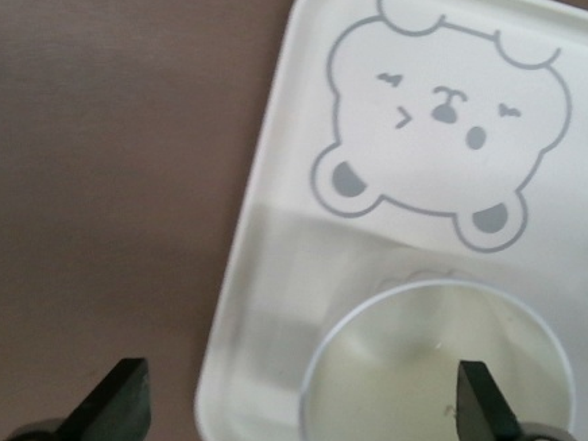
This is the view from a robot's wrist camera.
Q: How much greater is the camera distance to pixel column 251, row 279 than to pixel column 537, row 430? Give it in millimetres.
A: 108 millimeters
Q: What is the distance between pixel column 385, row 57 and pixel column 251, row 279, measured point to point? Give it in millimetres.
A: 108 millimeters
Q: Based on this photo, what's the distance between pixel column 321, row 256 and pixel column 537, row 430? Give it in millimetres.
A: 119 millimeters
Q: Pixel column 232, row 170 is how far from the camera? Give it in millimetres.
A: 222 millimeters
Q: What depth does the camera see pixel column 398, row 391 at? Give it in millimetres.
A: 208 millimeters
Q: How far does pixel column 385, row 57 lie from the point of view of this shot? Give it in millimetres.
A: 207 millimeters
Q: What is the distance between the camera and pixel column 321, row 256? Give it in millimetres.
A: 223 millimeters
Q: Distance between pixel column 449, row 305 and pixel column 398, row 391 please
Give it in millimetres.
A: 42 millimeters
